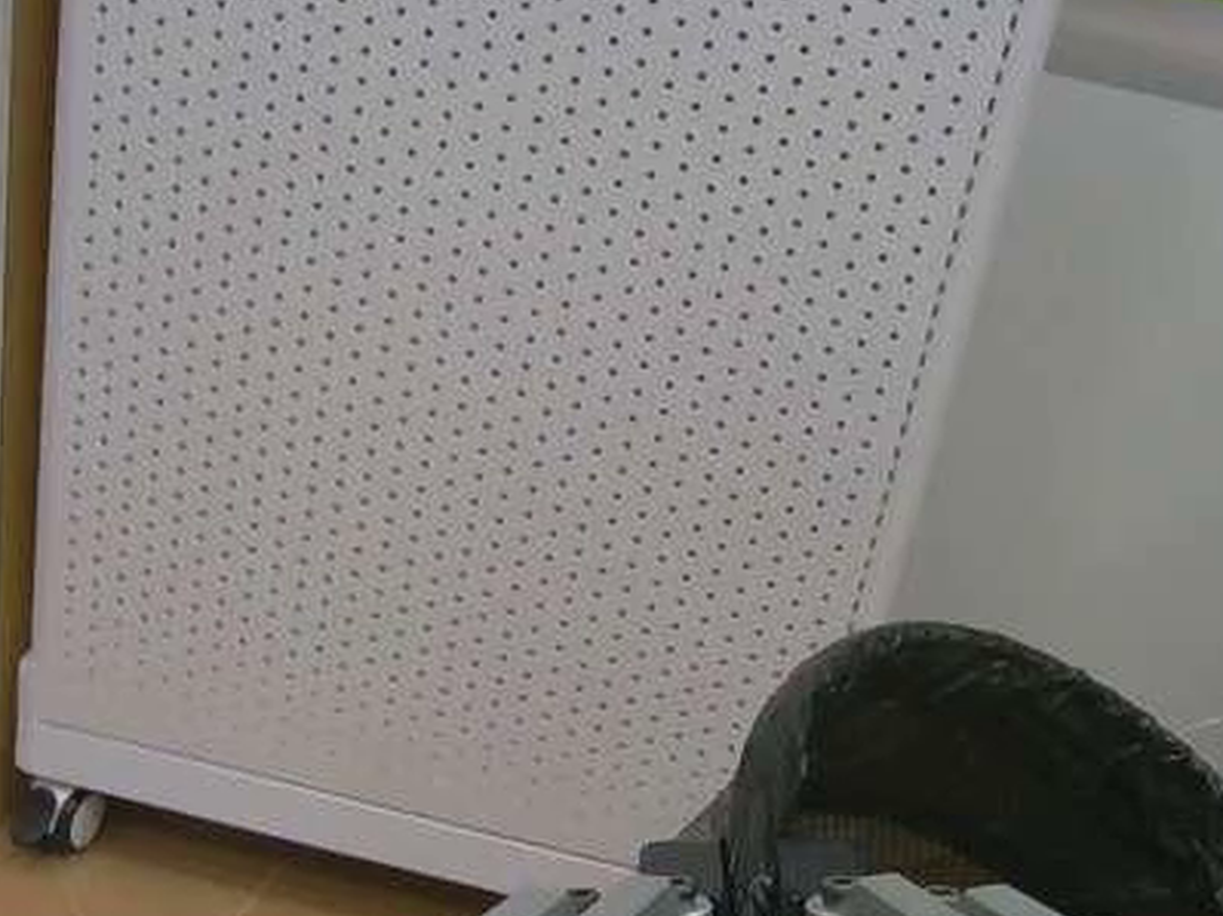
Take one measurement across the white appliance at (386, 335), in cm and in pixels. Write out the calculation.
True size: about 52.3 cm
Edge pixels: (50, 315), (952, 369)
Apparent size = sqrt((952 - 50)^2 + (369 - 315)^2) = 904 px
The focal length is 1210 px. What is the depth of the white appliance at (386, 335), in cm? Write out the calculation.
Depth = focal length * true size / apparent size = 1210 * 52.3 / 904 = 70.0 cm
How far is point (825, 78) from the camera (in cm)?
63.1
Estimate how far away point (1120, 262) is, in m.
1.095
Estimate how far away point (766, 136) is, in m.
0.642
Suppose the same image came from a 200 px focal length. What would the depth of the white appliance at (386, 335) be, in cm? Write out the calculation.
Depth = focal length * true size / apparent size = 200 * 52.3 / 904 = 11.6 cm
